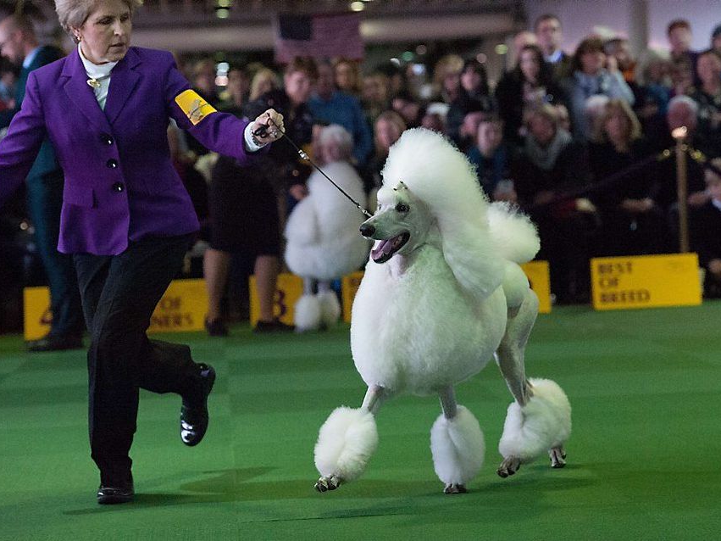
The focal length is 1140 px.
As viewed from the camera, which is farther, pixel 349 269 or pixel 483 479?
pixel 349 269

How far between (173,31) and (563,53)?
974cm

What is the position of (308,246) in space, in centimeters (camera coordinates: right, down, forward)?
(-41, -19, 910)

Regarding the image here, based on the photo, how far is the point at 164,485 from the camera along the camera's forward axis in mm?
4481

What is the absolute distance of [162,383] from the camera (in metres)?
4.54

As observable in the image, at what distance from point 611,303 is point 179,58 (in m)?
4.78

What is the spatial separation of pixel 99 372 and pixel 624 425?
2.54 m

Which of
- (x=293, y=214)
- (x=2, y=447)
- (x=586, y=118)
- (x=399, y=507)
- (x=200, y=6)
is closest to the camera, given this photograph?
(x=399, y=507)

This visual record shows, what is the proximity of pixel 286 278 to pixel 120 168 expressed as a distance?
19.9 feet

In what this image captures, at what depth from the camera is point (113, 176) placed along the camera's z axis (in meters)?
4.17

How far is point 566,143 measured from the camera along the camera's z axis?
36.0ft

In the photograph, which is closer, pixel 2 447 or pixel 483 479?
pixel 483 479

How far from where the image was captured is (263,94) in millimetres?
8782

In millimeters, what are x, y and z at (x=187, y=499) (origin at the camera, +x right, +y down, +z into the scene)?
(-637, 842, 4201)

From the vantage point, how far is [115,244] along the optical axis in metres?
4.19

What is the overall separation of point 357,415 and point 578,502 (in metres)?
0.83

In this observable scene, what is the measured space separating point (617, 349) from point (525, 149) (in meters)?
3.50

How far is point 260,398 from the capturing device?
6.51 meters

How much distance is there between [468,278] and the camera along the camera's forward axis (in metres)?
3.93

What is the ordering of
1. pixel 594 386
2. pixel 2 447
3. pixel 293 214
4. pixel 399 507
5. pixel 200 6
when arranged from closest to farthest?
pixel 399 507 → pixel 2 447 → pixel 594 386 → pixel 293 214 → pixel 200 6

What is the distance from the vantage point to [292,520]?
3818 mm

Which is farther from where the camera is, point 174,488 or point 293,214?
point 293,214

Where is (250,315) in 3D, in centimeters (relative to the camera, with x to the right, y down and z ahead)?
(-103, 42, 1063)
